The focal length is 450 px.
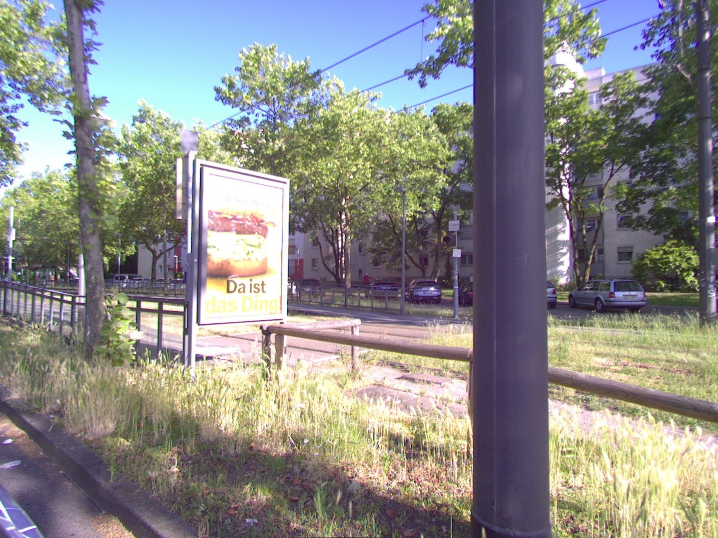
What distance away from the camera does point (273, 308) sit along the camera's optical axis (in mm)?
6083

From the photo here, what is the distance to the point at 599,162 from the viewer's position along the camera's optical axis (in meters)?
35.0

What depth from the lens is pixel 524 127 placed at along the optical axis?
1929 mm

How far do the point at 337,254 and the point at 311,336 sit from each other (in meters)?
34.7

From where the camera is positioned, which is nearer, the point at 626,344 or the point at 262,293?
the point at 262,293

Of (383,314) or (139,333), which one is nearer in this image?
(139,333)

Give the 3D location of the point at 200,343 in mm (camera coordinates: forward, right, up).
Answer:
(9001, -3228, -1479)

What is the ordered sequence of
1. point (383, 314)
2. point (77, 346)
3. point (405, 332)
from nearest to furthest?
1. point (77, 346)
2. point (405, 332)
3. point (383, 314)

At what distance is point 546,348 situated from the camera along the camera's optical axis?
28.8 ft

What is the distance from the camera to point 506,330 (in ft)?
36.9

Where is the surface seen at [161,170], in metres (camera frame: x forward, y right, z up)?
(28.25, -12.64, 6.11)

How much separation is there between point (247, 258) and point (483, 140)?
425cm

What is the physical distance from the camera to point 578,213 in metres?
34.0

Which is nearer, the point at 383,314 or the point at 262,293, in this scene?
the point at 262,293

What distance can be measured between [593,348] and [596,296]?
43.1 feet

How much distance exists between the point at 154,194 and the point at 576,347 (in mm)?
34535

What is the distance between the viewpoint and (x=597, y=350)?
8.39 m

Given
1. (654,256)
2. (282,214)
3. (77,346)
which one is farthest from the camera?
(654,256)

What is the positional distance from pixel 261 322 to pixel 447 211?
36.9 meters

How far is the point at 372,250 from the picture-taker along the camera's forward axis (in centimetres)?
4617

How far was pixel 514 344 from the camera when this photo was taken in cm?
852

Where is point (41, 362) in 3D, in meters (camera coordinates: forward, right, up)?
(6.99, -5.07, -1.45)

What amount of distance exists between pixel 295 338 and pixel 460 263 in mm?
38708
